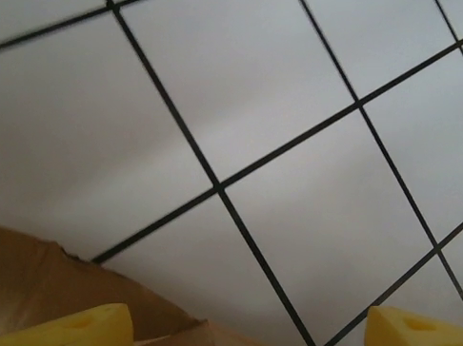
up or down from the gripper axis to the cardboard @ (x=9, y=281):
down
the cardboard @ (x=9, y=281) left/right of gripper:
left
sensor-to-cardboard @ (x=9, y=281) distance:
147 millimeters
